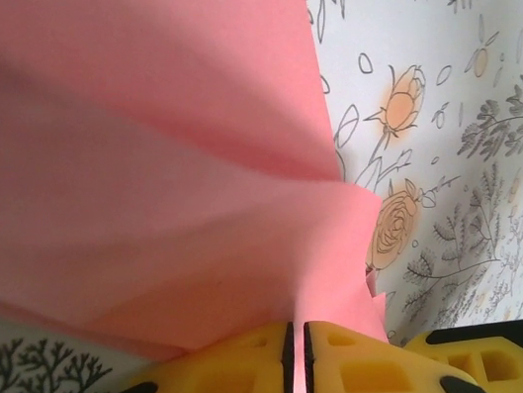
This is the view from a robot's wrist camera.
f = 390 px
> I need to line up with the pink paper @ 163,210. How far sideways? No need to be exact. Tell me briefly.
It comes to 23 mm left.
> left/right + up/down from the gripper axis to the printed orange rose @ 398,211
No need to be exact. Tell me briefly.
Adjust 32 mm right and 15 mm up.
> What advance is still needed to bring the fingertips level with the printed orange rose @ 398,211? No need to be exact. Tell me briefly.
Still 37 mm.
